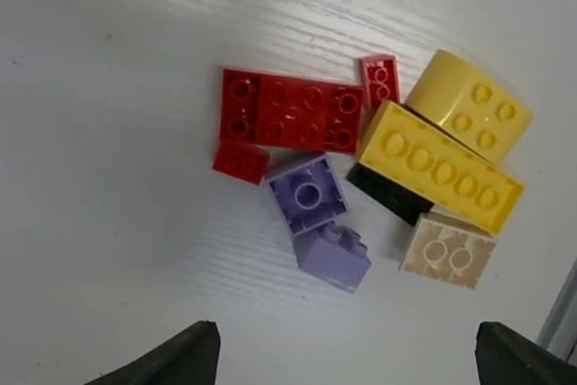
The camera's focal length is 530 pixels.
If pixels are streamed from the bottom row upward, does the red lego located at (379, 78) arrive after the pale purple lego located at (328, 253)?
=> Yes.
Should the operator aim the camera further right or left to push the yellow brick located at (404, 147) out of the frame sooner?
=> Left.
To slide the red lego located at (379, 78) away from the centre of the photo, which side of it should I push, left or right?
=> Left.
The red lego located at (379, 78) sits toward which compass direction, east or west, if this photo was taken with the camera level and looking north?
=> East.
